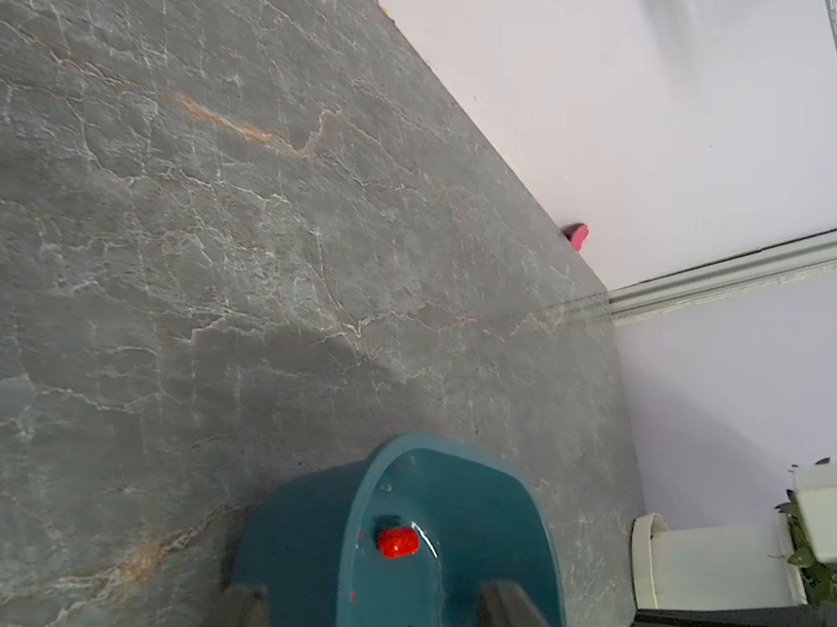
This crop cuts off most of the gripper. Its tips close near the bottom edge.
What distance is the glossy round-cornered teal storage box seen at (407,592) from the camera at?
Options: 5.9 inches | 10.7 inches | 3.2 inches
10.7 inches
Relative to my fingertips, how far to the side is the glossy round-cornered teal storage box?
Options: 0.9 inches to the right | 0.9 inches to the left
0.9 inches to the right
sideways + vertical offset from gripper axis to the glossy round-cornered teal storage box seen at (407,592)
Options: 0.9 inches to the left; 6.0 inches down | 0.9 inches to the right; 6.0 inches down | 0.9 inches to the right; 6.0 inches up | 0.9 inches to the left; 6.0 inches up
0.9 inches to the right; 6.0 inches down
